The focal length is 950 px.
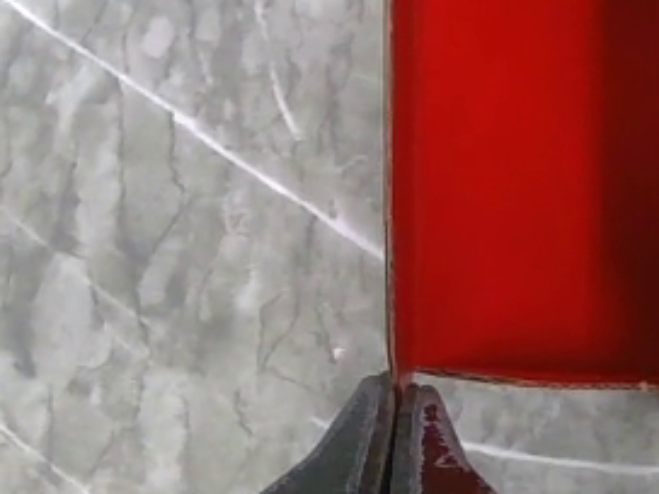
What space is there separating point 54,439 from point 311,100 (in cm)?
9.3

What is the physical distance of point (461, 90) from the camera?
180 millimetres

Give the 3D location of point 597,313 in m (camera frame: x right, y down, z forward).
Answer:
(0.055, 0.014, 0.189)

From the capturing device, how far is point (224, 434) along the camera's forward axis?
0.675ft

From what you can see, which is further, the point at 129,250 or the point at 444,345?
the point at 129,250

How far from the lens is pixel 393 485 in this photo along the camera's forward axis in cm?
10.0

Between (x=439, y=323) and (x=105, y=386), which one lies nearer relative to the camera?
(x=439, y=323)

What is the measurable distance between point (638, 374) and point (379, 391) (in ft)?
0.263

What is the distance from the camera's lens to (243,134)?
220 mm

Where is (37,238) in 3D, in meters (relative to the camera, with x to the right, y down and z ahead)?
(-0.063, -0.002, 0.216)

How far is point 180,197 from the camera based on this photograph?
21.7 cm

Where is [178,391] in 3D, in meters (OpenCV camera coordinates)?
(-0.032, 0.031, 0.208)

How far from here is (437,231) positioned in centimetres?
17.1

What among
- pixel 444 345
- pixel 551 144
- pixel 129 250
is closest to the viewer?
pixel 444 345

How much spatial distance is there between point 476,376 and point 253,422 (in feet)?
0.191

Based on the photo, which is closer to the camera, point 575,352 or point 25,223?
point 575,352

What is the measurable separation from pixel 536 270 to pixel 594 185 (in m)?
0.025

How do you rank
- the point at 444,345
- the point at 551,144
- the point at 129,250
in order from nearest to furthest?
1. the point at 444,345
2. the point at 551,144
3. the point at 129,250

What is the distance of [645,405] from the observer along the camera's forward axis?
0.205 metres

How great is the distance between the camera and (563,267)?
0.186 m

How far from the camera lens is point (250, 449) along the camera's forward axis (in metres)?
0.205

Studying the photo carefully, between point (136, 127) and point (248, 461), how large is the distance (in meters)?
0.079

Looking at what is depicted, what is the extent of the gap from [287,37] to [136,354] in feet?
0.262
